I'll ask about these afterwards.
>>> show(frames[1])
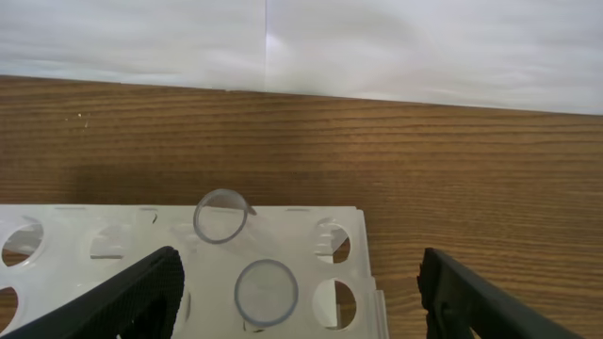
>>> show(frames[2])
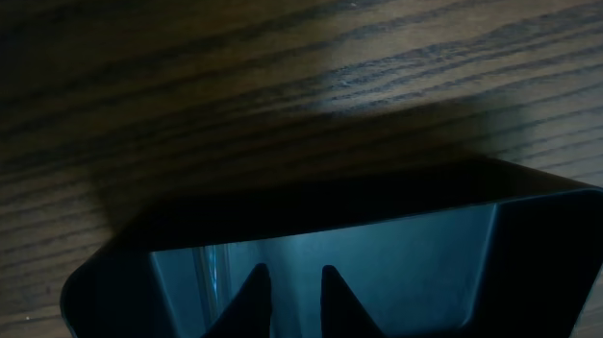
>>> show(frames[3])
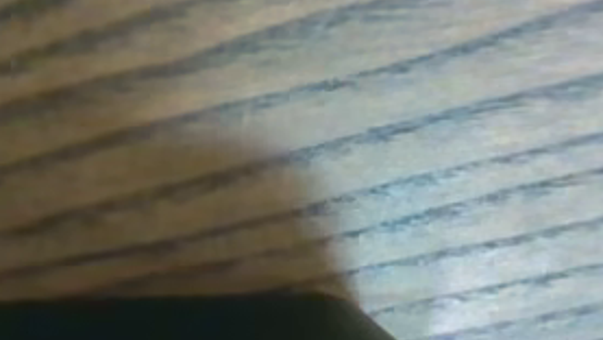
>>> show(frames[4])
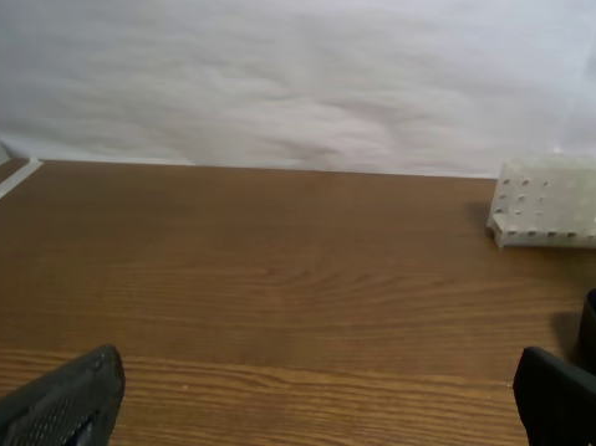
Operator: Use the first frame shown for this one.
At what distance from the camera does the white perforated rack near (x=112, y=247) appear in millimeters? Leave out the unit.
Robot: 122
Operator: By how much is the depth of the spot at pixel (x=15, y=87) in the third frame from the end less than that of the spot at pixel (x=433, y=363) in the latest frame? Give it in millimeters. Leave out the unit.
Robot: 208
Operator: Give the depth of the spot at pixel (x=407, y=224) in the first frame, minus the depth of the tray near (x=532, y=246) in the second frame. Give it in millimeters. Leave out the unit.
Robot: 97
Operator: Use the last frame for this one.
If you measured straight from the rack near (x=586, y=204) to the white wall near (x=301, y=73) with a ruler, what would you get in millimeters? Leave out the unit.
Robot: 391
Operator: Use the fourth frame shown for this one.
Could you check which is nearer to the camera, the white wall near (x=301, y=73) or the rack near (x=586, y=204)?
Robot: rack
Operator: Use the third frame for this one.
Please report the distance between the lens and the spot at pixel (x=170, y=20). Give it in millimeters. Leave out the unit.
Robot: 108
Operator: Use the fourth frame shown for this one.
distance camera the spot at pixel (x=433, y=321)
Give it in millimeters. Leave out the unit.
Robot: 349
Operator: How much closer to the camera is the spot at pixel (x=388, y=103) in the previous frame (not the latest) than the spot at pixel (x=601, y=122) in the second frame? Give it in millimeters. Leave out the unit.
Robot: 27
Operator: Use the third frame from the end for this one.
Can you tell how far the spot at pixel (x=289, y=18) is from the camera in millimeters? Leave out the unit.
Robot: 107
